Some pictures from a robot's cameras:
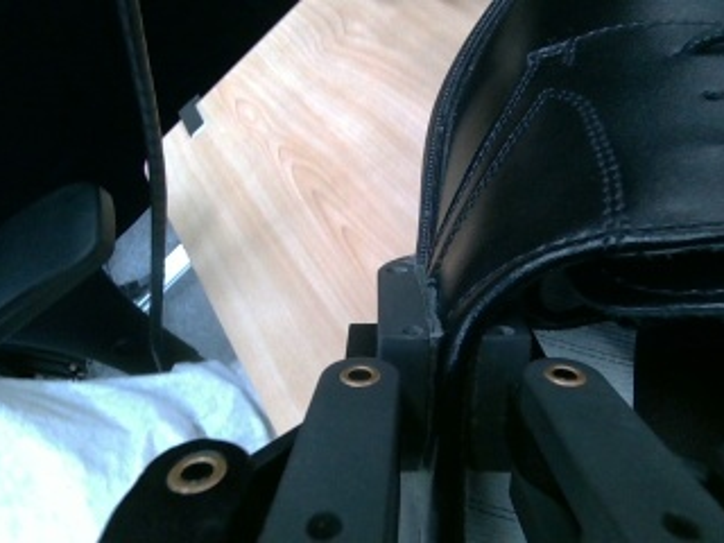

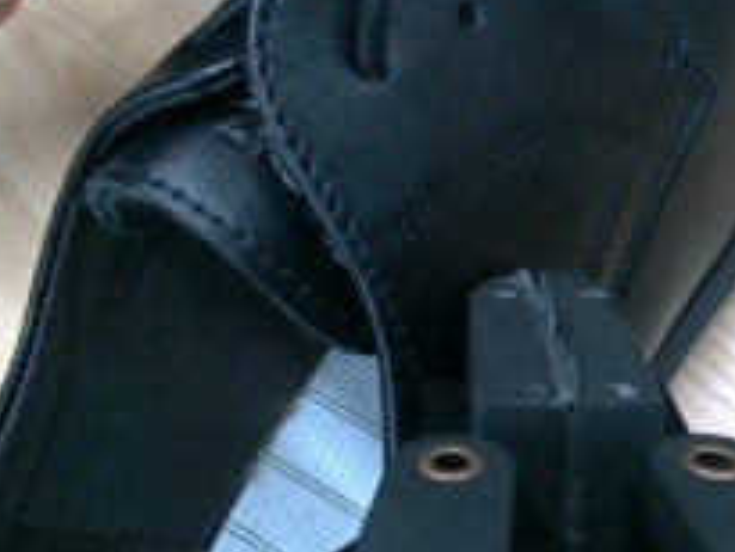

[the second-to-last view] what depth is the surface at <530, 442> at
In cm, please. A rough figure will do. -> 7 centimeters.
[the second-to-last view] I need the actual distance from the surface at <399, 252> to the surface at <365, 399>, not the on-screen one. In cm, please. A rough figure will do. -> 28 centimeters.
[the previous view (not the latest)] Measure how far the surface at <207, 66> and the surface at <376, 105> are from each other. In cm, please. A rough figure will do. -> 26 centimeters.
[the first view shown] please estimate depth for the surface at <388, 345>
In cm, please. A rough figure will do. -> 8 centimeters.
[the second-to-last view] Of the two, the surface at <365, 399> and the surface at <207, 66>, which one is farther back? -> The surface at <207, 66>.
